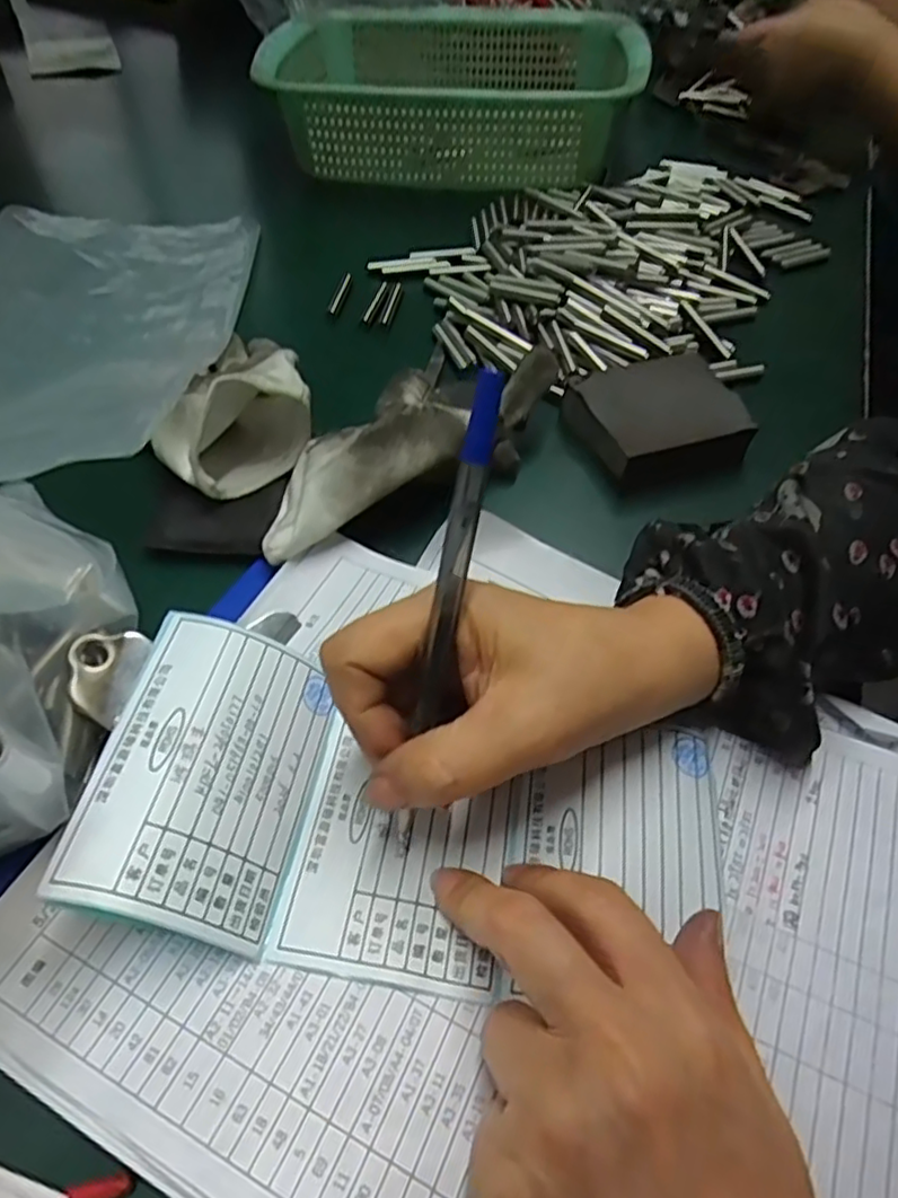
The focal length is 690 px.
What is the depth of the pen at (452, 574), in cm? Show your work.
Edge pixels: (497, 371), (431, 731)
Actual size across the view ≈ 10.8 cm
Apparent size = √((497 - 431)² + (731 - 371)²) = 366 px
Depth = focal length · actual size / apparent size = 690 · 10.8 / 366 = 20.4 cm
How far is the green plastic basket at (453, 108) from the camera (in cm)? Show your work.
Edge pixels: (251, 77), (650, 77)
Actual size across the view ≈ 32.2 cm
Apparent size = 650 - 251 = 399 px
Depth = focal length · actual size / apparent size = 690 · 32.2 / 399 = 55.7 cm
